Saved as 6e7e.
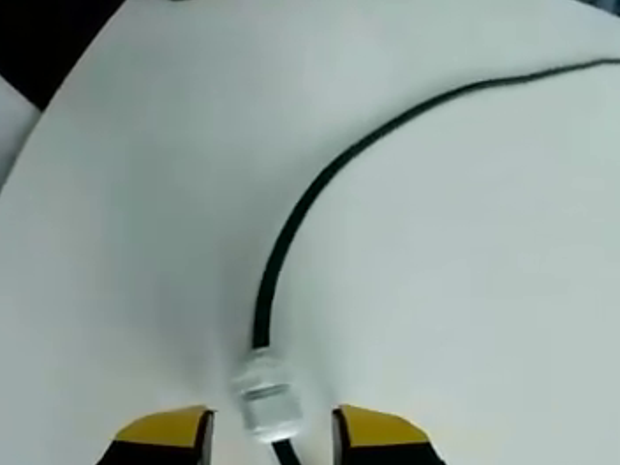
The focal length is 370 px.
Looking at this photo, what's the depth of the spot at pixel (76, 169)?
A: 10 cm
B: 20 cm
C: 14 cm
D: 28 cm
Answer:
B
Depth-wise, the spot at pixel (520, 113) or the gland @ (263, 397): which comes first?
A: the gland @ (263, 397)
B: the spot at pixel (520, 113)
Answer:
A
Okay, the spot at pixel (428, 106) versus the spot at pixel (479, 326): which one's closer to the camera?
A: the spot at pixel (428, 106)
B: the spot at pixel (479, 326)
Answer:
B
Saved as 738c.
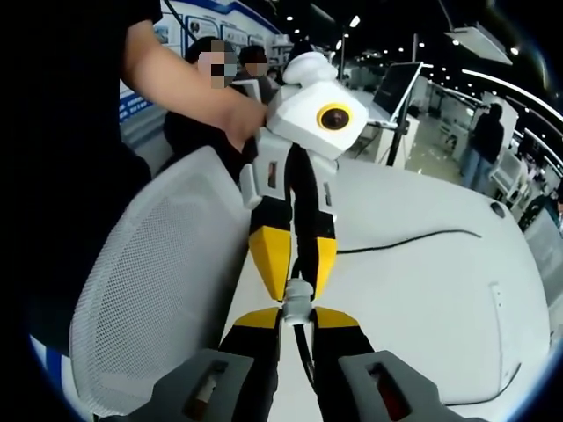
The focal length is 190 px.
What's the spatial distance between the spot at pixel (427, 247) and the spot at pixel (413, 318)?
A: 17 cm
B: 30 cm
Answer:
A
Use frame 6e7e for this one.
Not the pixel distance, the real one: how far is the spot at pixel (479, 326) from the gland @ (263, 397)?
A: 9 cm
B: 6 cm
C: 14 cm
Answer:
A
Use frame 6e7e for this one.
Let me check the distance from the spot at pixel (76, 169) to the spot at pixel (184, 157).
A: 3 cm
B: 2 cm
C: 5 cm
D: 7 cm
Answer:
D
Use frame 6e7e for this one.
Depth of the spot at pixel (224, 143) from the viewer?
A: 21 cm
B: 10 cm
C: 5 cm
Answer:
A
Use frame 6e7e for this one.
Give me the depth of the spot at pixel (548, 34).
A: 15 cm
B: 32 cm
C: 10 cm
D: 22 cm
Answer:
B
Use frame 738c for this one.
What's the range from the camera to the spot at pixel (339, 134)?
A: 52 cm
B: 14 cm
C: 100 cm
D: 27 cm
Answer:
B
